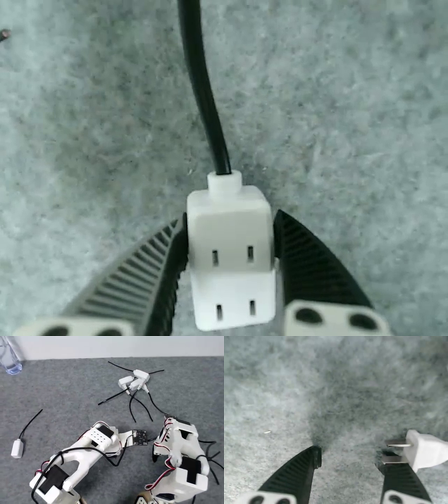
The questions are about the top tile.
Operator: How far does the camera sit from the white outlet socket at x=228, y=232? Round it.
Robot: Around 0.11 m
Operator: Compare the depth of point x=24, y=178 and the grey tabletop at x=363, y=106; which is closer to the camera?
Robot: The grey tabletop at x=363, y=106
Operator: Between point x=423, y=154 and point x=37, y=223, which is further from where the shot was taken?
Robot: Point x=37, y=223
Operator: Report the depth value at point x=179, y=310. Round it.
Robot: Around 0.16 m
